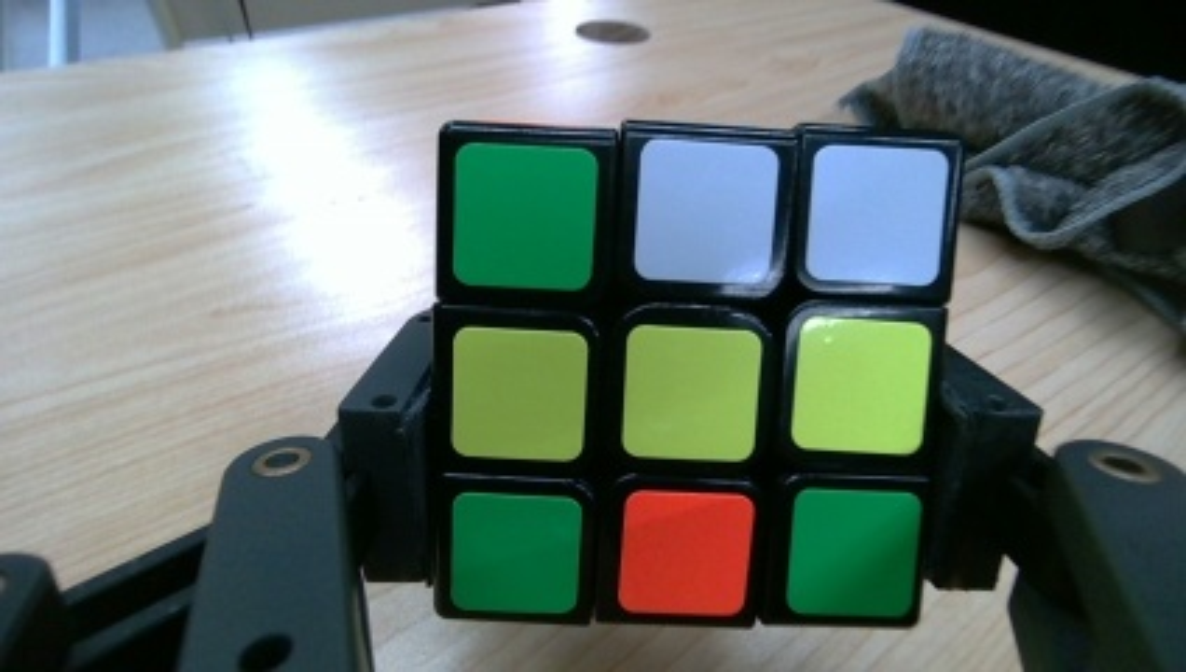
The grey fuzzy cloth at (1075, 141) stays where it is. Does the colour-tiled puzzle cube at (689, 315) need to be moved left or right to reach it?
right

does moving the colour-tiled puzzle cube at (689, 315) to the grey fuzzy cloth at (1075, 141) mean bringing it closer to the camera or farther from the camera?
farther

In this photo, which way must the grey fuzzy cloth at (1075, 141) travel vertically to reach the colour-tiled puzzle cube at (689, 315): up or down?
down

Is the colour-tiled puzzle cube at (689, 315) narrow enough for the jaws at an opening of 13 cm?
yes

